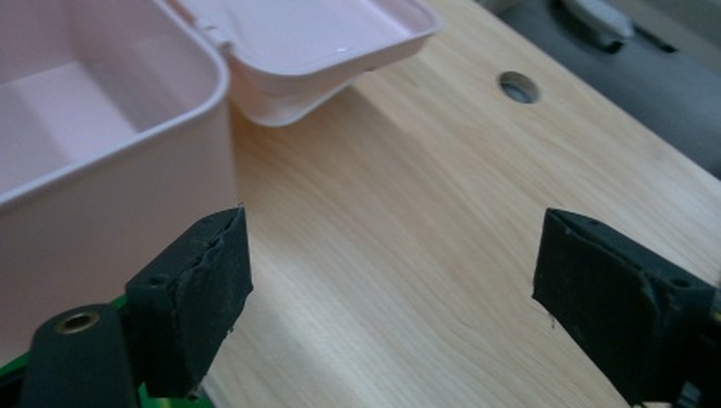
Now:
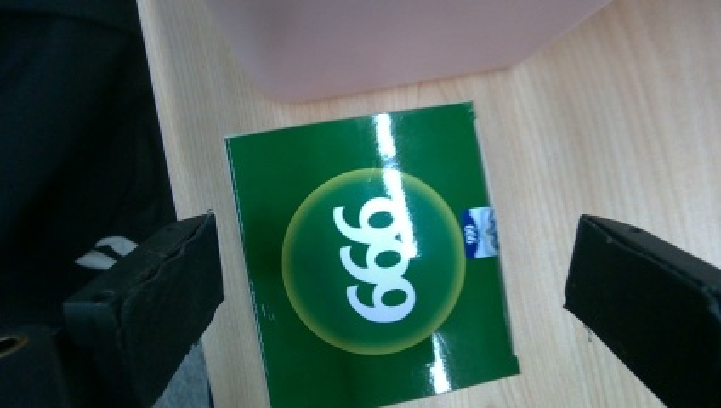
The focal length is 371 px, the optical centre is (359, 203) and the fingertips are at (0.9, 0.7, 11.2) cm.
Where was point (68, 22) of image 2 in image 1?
out of view
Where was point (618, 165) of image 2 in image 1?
[342, 253]
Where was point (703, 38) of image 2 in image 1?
[351, 156]
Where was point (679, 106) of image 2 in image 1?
[360, 198]
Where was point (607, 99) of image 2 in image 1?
[311, 217]
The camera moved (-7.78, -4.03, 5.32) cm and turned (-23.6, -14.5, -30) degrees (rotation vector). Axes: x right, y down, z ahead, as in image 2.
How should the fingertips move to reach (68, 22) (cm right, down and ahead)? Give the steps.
In image 1: out of view, so can't triangulate
Depth by eye: about 17.7 cm
Right of the camera = (x - centre x) * depth / focal length = (68 - 359) * 17.7 / 371 = -13.9 cm
Down from the camera = (y - centre y) * depth / focal length = (22 - 203) * 17.7 / 371 = -8.6 cm
Offset = (right, down, depth) - fingertips = (-13.9, -8.6, 17.7) - (0.9, 0.7, 11.2) = (-14.8, -9.3, 6.5) cm
Between the fingers? no
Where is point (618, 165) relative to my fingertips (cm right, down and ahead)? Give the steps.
In image 1: (342, 253)
Lens distortion: small
Without the rotation = (342, 253) rotated by (23.6, 14.5, 30) degrees = (452, 112)
Shift in x = 452 - 618 = -166 px
Pixels from centre = 452 - 359 = 93 px
Depth = (focal length * move right - pixels from centre * move ahead) / shift = (371 * (-7.78) - 93 * 5.32) / (-166) = (-2886.38 - 494.76) / (-166) = -3381.14 / (-166) = 20.4 cm
Right of the camera: about 14.4 cm
Down from the camera: about -2.1 cm
Offset = (right, down, depth) - fingertips = (14.4, -2.1, 20.4) - (0.9, 0.7, 11.2) = (13.5, -2.8, 9.2) cm
Between the fingers? no
